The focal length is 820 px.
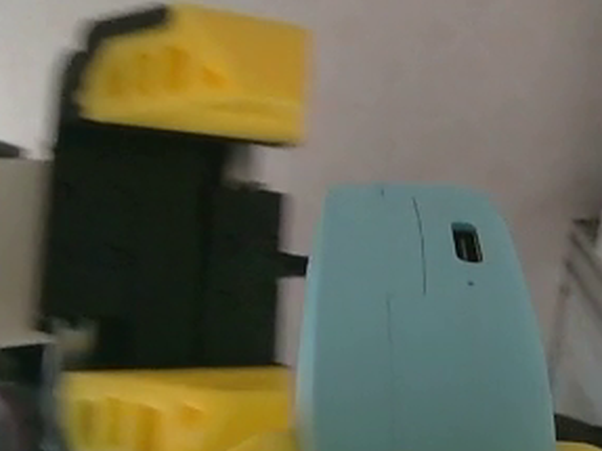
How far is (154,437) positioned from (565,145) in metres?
0.634

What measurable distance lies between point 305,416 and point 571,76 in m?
0.690

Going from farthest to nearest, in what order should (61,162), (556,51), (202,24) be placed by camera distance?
(556,51), (61,162), (202,24)

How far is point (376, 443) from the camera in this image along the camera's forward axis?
0.078 meters

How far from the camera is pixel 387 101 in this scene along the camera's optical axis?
709 millimetres

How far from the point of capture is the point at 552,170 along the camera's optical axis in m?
0.750

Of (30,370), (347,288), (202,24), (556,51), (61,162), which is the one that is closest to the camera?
(347,288)

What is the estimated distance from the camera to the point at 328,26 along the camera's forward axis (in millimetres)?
677

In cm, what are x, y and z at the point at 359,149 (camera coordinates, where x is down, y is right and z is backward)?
(-6.7, 5.3, -72.7)

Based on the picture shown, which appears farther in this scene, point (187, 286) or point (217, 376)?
point (187, 286)

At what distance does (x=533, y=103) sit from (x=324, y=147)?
0.194 m

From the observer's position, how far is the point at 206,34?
0.581 feet

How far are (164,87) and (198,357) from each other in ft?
0.254

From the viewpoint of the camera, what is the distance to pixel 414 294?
0.282 feet

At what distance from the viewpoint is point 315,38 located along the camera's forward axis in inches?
26.80

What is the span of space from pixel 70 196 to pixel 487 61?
0.538m

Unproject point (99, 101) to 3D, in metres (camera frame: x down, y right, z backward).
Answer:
(-0.031, -0.048, -0.208)

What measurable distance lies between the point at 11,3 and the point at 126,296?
499 mm

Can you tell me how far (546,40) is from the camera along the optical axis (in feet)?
2.272

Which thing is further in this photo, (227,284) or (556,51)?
(556,51)

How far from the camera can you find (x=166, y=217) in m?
0.229

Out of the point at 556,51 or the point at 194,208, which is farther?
the point at 556,51

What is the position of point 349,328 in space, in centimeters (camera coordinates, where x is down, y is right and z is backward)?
(1.0, 0.5, -8.4)
